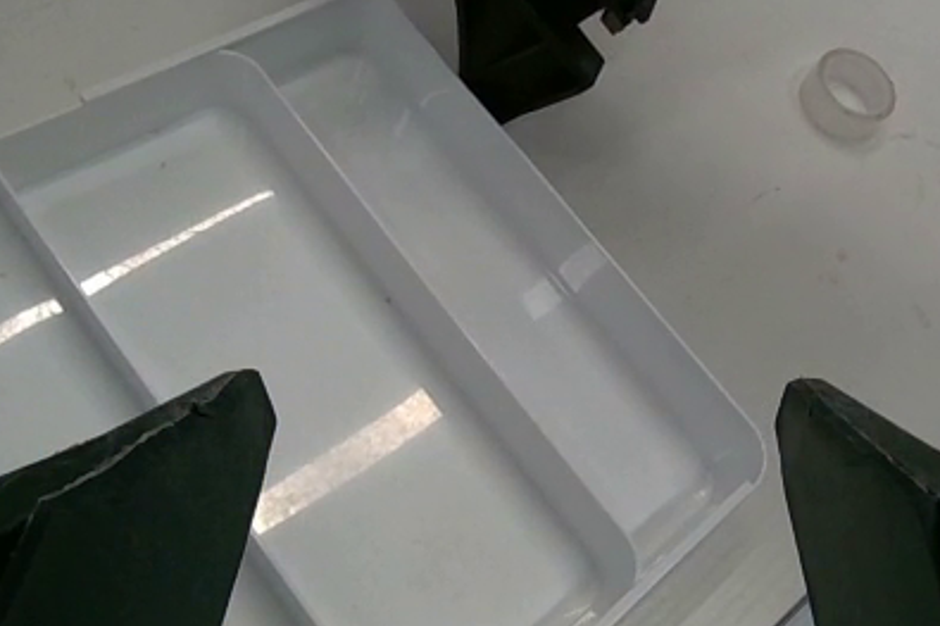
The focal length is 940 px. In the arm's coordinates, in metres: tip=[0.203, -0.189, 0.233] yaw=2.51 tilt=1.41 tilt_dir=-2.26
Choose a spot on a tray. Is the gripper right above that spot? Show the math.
Tray: at (727, 455)
Where the gripper would land: (334, 622)
Offset right in the image ≈ 0.149 m
Offset up in the image ≈ 0.072 m
Image right, in the arm's axes = (cos(yaw), sin(yaw)) = (cos(2.51), sin(2.51)) = (-0.807, 0.590)
Image up, in the arm's axes = (-sin(yaw), cos(yaw)) = (-0.590, -0.807)
Move = offset right * image right + offset up * image up = 0.149 * (-0.807, 0.590) + 0.072 * (-0.590, -0.807) = (-0.163, 0.030) m
Goal = tip + move = (0.203, -0.189) + (-0.163, 0.030) = (0.040, -0.159) m
Length of the move = sqrt((-0.163)^2 + 0.030^2) = 0.166 m
Lined up (within 0.02 m)? 0.166 >= 0.02, so no
